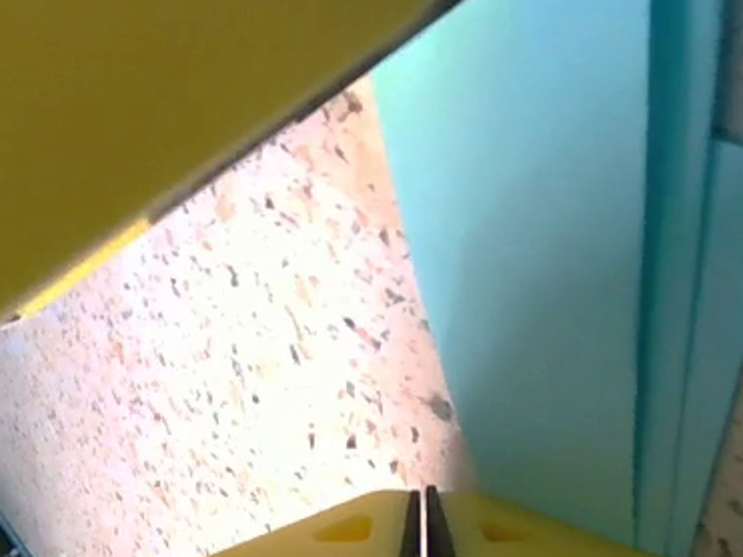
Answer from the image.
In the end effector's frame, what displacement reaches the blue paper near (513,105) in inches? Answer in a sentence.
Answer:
To bring the fingertips to the blue paper near (513,105), the gripper must move 0.3 inches right, 2.1 inches up and 0.1 inches back.
